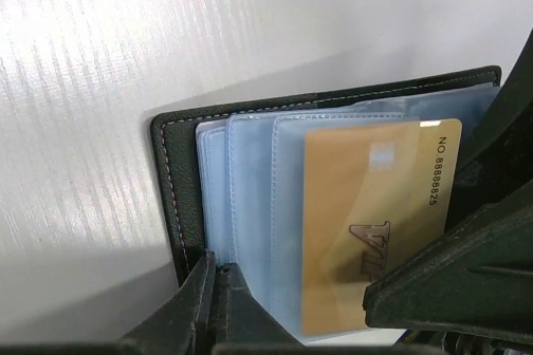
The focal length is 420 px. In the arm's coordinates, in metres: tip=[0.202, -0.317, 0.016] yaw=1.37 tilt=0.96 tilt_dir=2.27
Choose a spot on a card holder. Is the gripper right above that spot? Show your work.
Card holder: pixel (172, 130)
Spot straight below the gripper: (210, 268)
Gap right in the image ~ -0.018 m
Gap up in the image ~ 0.050 m
Image right, in the arm's axes = (cos(yaw), sin(yaw)) = (cos(1.37), sin(1.37)) = (0.199, 0.980)
Image up, in the arm's axes = (-sin(yaw), cos(yaw)) = (-0.980, 0.199)
Move = gap right * image right + gap up * image up = -0.018 * (0.199, 0.980) + 0.050 * (-0.980, 0.199) = (-0.053, -0.008) m
New position = tip + move = (0.202, -0.317) + (-0.053, -0.008) = (0.149, -0.325) m
Length of the move = sqrt((-0.053)**2 + (-0.008)**2) = 0.054 m
Lined up (within 0.02 m)? 0.054 >= 0.02, so no
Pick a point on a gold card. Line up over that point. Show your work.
Gold card: pixel (378, 179)
Spot straight below the gripper: (210, 268)
Gap right in the image ~ 0.033 m
Gap up in the image ~ 0.034 m
Image right, in the arm's axes = (cos(yaw), sin(yaw)) = (cos(1.37), sin(1.37)) = (0.199, 0.980)
Image up, in the arm's axes = (-sin(yaw), cos(yaw)) = (-0.980, 0.199)
Move = gap right * image right + gap up * image up = 0.033 * (0.199, 0.980) + 0.034 * (-0.980, 0.199) = (-0.027, 0.039) m
New position = tip + move = (0.202, -0.317) + (-0.027, 0.039) = (0.175, -0.278) m
Length of the move = sqrt((-0.027)**2 + 0.039**2) = 0.047 m
Lined up before the move (within 0.02 m)? 0.047 >= 0.02, so no
